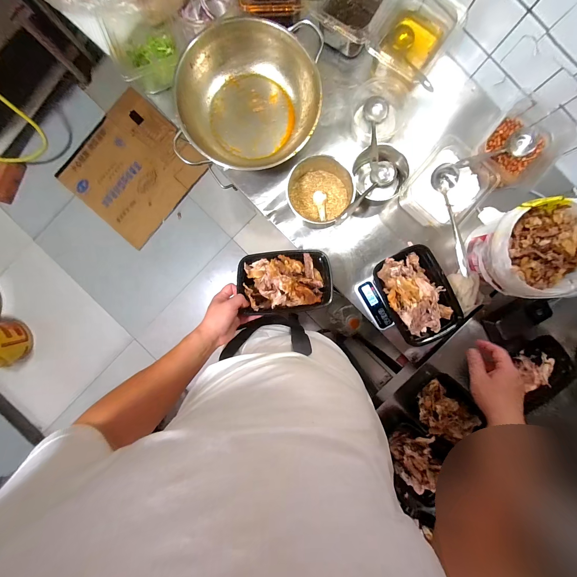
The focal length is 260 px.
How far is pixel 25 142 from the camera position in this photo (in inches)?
55.40

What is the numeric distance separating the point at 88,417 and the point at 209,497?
0.879ft

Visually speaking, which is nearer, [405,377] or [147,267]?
[405,377]

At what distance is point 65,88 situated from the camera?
4.444ft

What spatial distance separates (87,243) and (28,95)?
0.71 metres

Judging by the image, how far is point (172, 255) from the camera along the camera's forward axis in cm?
146.8

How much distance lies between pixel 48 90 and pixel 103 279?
0.95 metres

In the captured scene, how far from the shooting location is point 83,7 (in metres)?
0.62

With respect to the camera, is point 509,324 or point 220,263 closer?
point 509,324

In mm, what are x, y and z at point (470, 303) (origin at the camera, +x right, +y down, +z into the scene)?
(446, 37, 633)

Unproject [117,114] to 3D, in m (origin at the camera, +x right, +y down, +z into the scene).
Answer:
(-0.959, -0.975, 1.451)

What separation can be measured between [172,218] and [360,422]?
1475mm

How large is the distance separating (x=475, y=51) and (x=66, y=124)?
189.8 cm

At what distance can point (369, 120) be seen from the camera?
0.66 metres

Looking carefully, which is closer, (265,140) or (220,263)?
(265,140)

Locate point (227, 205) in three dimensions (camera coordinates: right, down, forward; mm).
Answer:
(-336, -459, 1426)

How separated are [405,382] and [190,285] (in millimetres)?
1186

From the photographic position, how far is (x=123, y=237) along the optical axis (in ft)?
4.90

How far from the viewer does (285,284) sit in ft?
1.79

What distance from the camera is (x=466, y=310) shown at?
62.9 centimetres

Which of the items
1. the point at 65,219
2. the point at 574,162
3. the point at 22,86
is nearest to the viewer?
the point at 574,162

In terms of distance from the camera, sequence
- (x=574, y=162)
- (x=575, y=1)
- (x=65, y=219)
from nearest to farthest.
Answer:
(x=575, y=1), (x=574, y=162), (x=65, y=219)

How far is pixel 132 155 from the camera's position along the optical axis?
4.719ft
